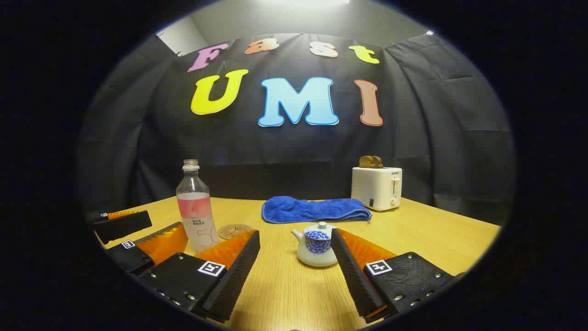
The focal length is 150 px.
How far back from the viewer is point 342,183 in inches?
26.17

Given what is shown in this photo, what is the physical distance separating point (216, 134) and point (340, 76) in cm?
76.8

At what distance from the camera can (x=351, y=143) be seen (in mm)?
661

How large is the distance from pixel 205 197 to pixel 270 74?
773mm

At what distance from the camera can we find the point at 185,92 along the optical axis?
551mm

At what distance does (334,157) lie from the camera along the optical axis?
656 millimetres

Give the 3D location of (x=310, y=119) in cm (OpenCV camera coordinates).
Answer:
(7.3, -25.9, 63.9)

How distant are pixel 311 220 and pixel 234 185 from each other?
1.394ft

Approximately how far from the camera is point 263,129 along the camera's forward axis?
0.631 m

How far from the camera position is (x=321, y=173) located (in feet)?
2.153

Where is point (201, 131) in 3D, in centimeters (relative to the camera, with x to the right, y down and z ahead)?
(-46.4, -21.5, 60.2)

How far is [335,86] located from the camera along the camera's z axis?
0.654 m

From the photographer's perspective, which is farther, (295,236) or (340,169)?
(340,169)

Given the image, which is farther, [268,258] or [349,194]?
[349,194]

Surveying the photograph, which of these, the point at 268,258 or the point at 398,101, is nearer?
the point at 268,258

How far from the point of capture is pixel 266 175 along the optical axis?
2.124ft

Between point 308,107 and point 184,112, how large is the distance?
0.661 meters
